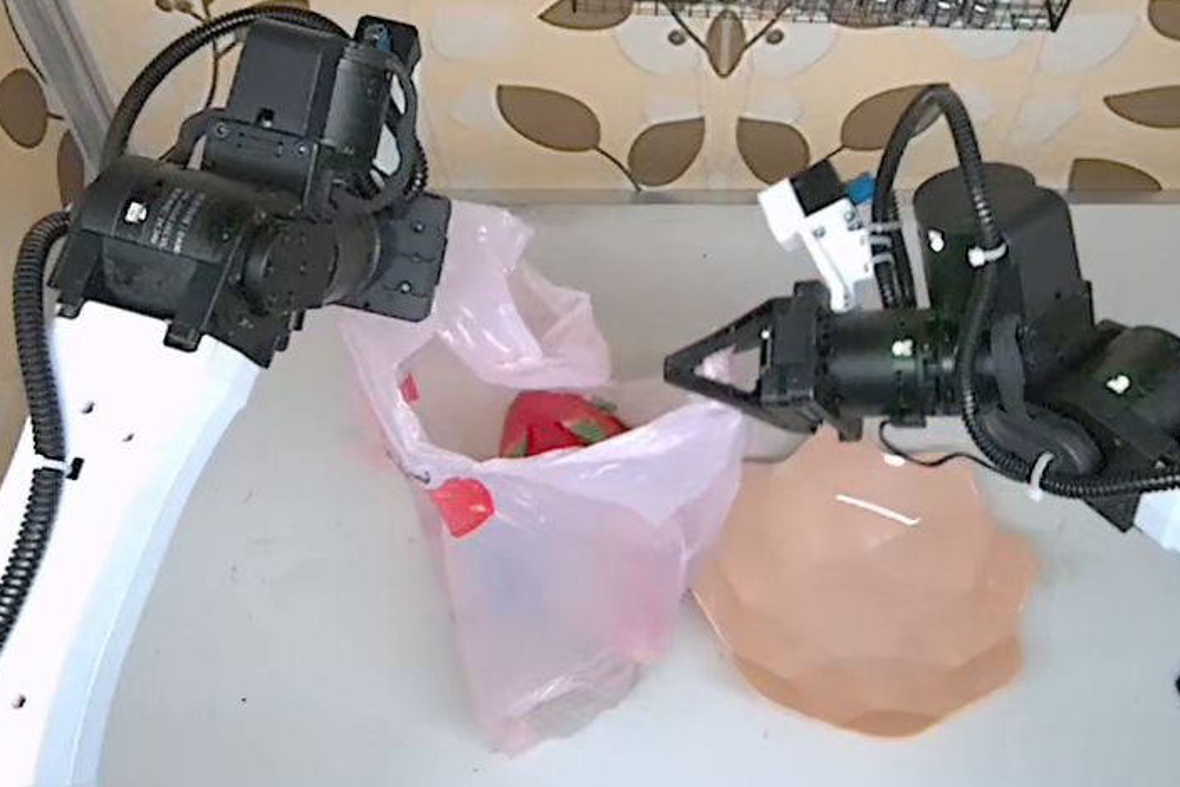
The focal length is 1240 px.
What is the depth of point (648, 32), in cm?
112.5
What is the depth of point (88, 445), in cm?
43.2
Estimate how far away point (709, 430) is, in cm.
67.4
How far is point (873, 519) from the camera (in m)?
0.97
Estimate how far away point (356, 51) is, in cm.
52.1
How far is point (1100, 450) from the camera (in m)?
0.54
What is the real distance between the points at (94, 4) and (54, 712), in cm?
84.8
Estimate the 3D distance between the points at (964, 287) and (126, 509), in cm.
36.5
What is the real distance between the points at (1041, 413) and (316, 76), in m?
0.35
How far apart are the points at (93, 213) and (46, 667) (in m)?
0.16
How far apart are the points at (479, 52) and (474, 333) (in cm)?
49.4
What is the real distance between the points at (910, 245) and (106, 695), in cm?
38.3
